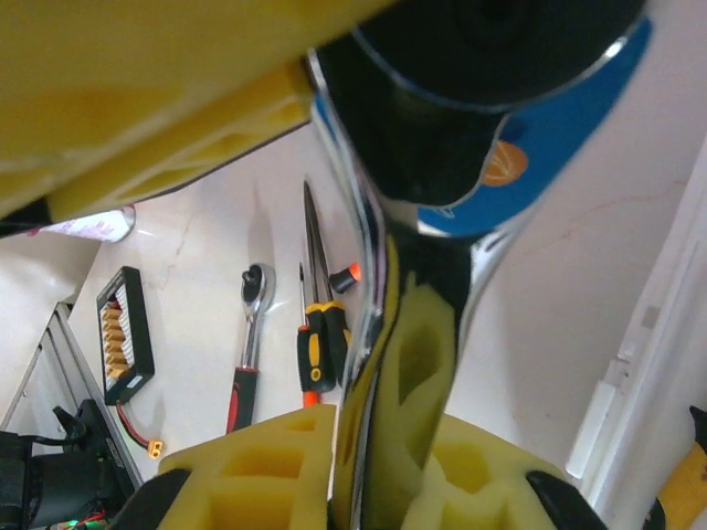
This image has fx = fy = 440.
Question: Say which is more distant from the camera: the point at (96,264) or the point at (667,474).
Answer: the point at (96,264)

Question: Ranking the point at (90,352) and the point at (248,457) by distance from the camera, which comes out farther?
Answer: the point at (90,352)

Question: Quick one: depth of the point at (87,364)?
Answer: 21.3 inches

